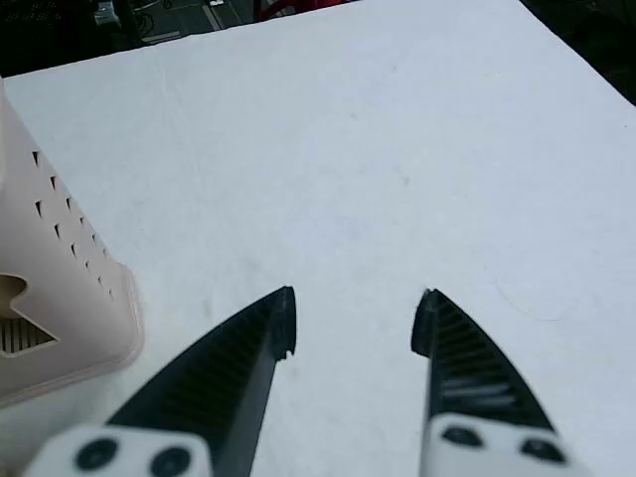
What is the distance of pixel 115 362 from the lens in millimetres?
259

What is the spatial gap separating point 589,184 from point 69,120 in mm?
416

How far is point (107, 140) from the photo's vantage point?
13.82 inches

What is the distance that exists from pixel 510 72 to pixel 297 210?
250mm

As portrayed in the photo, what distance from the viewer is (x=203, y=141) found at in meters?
0.356

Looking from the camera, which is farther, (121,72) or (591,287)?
(121,72)

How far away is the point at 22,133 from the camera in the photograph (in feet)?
0.560

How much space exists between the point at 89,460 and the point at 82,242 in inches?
6.70

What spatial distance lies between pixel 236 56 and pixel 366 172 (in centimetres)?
17.0

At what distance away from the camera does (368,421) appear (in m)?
0.257

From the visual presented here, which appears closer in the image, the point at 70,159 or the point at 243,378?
the point at 243,378

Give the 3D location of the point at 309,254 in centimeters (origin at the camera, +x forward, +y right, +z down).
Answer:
(31.0, -1.2, 1.1)

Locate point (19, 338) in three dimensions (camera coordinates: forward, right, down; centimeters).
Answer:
(20.8, -14.3, 4.6)

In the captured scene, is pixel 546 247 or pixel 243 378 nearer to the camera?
pixel 243 378

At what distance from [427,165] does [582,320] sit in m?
0.155

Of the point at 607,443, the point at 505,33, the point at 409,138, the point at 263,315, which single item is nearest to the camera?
the point at 263,315

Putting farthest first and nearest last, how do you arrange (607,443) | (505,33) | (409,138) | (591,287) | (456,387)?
(505,33)
(409,138)
(591,287)
(607,443)
(456,387)

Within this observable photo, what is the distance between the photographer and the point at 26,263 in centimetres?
16.5

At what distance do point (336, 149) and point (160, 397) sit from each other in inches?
11.52

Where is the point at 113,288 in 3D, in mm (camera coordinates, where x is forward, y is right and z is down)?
(248, -118, 27)

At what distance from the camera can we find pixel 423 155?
362 mm

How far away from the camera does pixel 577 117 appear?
39.2 centimetres

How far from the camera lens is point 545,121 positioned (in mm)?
388
